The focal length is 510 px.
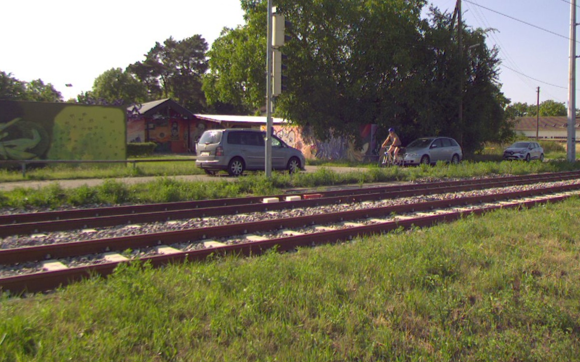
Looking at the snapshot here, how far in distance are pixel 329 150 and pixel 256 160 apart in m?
17.6

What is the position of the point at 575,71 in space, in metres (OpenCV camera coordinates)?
(15.35, -5.63, 26.34)

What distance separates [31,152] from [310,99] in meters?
15.1

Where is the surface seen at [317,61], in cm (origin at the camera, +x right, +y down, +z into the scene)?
(211, -855, 3790)

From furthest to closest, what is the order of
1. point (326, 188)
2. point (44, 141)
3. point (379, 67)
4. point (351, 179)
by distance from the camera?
point (379, 67)
point (44, 141)
point (351, 179)
point (326, 188)

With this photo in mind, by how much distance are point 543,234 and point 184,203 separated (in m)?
6.80

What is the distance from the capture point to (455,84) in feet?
102

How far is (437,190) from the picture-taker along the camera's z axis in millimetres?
13298

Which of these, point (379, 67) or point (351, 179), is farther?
point (379, 67)

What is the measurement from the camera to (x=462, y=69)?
105 ft

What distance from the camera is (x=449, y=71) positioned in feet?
105

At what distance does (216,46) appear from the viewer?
123ft

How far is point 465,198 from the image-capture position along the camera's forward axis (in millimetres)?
11083

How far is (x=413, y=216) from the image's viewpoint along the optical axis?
30.1 ft

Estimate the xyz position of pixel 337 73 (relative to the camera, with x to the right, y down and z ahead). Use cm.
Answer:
(320, -694, 3393)

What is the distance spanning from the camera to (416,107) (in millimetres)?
31494

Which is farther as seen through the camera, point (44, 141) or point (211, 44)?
point (211, 44)

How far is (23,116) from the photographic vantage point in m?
23.3

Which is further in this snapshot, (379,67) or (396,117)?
(396,117)

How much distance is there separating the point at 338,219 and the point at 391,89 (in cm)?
2437

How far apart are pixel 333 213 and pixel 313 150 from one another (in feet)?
94.6

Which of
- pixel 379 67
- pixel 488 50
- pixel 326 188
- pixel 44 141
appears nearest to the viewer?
pixel 326 188

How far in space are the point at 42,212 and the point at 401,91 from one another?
25.2 metres
